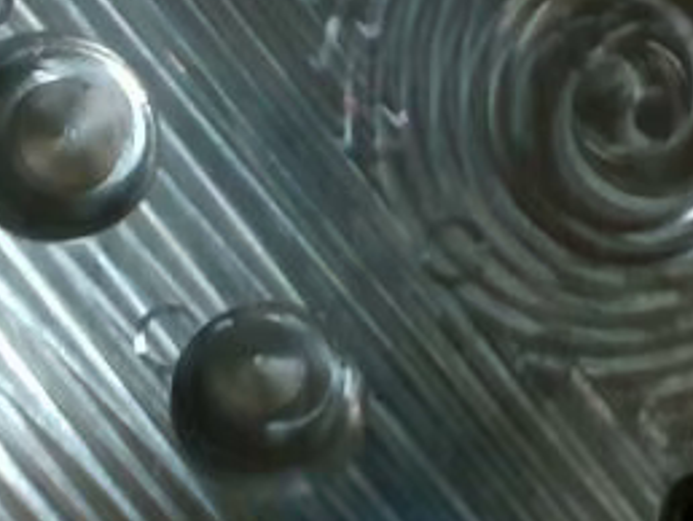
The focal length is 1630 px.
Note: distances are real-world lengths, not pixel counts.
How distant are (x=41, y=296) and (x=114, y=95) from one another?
0.063 ft

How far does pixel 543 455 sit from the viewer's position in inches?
6.19

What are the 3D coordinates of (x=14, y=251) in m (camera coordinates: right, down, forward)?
(-0.030, -0.001, 0.149)

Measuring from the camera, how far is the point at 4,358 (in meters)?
0.150

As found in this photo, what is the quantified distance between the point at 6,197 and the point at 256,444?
3.2cm

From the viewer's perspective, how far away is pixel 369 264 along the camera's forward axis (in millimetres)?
153

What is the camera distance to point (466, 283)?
0.508 feet

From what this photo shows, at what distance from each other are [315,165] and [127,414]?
0.029 m

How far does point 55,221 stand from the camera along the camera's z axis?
0.490ft

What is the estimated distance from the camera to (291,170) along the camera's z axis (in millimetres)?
152

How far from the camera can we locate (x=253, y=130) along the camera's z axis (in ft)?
0.495

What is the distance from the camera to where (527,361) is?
6.15 inches

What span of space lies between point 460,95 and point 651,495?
1.71 inches

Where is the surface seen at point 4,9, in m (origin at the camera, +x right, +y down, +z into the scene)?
(-0.030, -0.022, 0.147)

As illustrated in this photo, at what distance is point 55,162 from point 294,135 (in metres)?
0.022

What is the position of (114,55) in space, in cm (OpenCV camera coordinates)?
(-2.1, -1.8, 14.9)

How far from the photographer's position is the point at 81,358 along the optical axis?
15.1 cm
